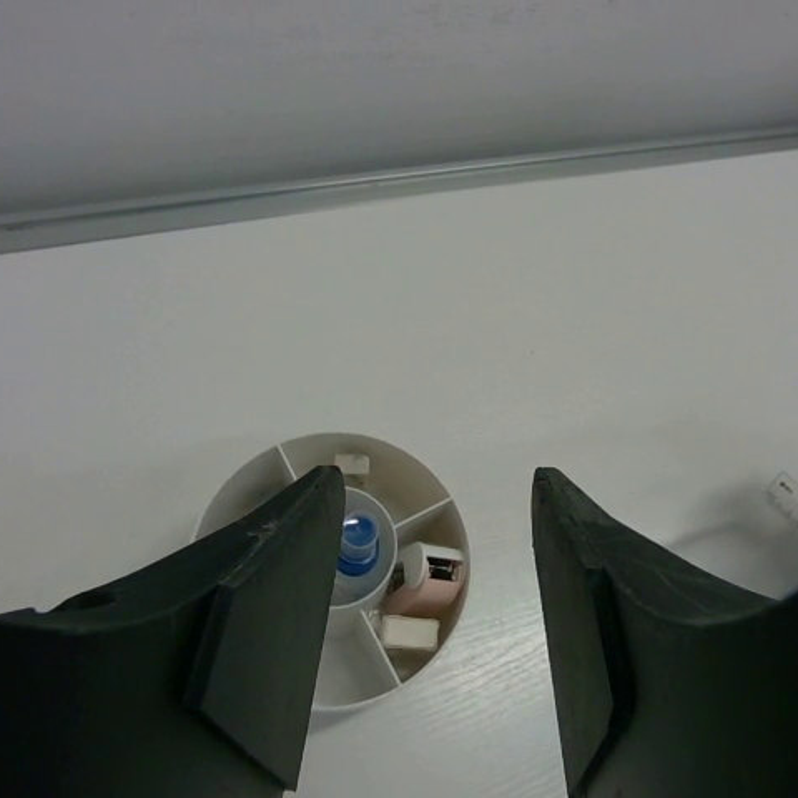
Along the gripper's pointing direction, the blue cap at (358, 557) lies ahead of the fingertips by 6 centimetres.
Relative to the end effector, the blue cap at (358, 557) falls on the left.
